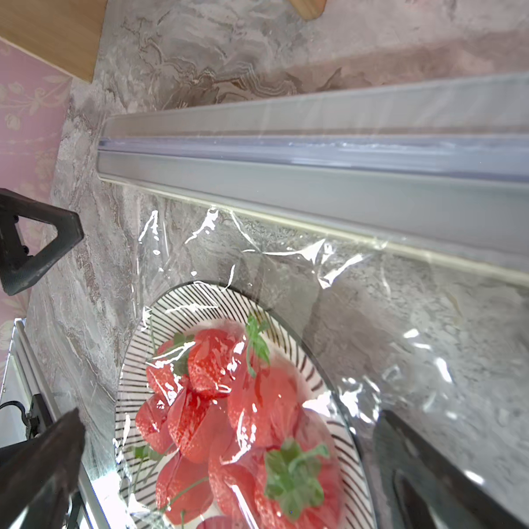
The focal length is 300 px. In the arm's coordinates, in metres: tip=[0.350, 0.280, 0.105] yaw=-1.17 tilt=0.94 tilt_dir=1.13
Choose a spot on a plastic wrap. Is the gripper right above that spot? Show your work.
Plastic wrap: at (507, 368)
Spot straight below the gripper: (312, 394)
Gap right in the image ≈ 0.069 m
Gap up in the image ≈ 0.014 m
Image right, in the arm's axes = (cos(yaw), sin(yaw)) = (cos(-1.17), sin(-1.17)) = (0.390, -0.921)
Image up, in the arm's axes = (-sin(yaw), cos(yaw)) = (0.921, 0.390)
Move = gap right × image right + gap up × image up = 0.069 × (0.390, -0.921) + 0.014 × (0.921, 0.390) = (0.040, -0.058) m
New position = tip + move = (0.350, 0.280) + (0.040, -0.058) = (0.390, 0.222) m
Length of the move = √(0.040² + (-0.058)²) = 0.070 m
Lined up (within 0.02 m)? 0.070 ≥ 0.02, so no
